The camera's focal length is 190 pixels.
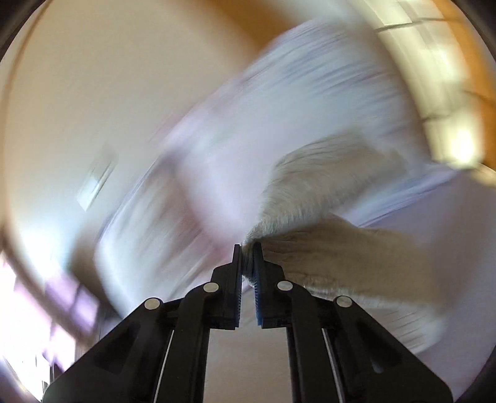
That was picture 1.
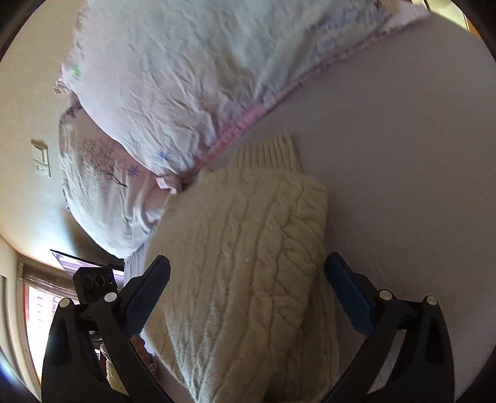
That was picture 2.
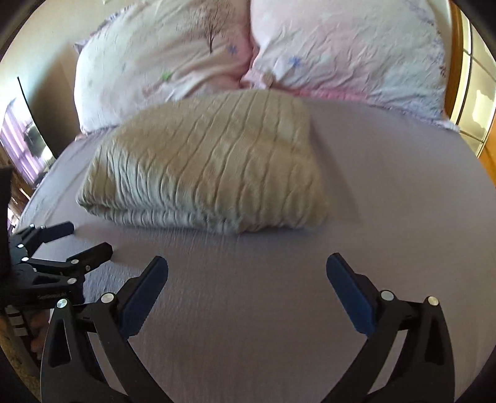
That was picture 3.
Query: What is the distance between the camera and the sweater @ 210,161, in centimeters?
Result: 14.3 centimetres.
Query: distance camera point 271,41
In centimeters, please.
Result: 22.4 centimetres.
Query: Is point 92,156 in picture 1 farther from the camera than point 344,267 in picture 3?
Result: Yep.
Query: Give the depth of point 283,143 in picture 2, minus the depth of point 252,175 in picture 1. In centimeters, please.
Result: -10.9 centimetres.
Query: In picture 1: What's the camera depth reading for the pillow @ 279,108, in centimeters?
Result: 23.2 centimetres.
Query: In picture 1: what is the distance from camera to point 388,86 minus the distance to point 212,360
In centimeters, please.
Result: -6.9 centimetres.
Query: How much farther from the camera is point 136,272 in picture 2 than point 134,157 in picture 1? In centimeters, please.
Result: 9.3 centimetres.
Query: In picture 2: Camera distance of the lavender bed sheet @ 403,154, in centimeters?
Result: 9.3 centimetres.
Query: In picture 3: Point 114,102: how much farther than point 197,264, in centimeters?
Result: 16.3 centimetres.
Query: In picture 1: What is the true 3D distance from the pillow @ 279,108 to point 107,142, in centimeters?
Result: 44.6 centimetres.
